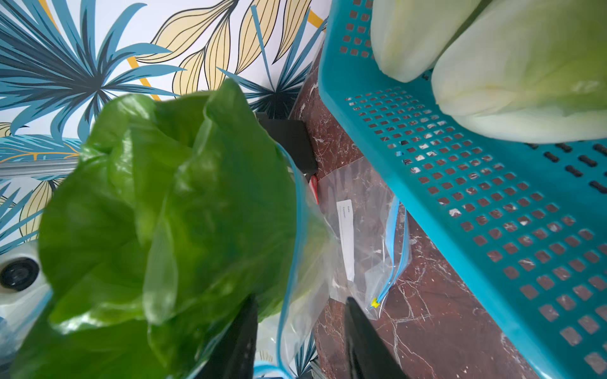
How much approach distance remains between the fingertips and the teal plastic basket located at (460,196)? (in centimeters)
In the gripper's forward direction, the gap from the tips to the teal plastic basket located at (460,196) measures 8.1 cm.

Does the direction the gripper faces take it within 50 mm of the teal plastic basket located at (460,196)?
No.

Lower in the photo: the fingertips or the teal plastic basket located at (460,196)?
The fingertips are lower in the photo.

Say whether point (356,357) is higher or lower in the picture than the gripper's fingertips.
In the picture, point (356,357) appears lower than the gripper's fingertips.

